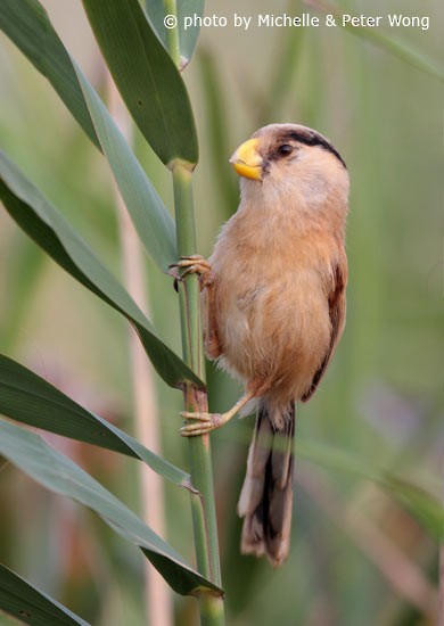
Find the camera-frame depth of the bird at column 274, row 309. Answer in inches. 22.7 inches.
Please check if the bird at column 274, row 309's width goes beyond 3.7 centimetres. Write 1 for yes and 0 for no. 1
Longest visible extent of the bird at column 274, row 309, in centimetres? I'd put the bird at column 274, row 309 at 17.0 centimetres.
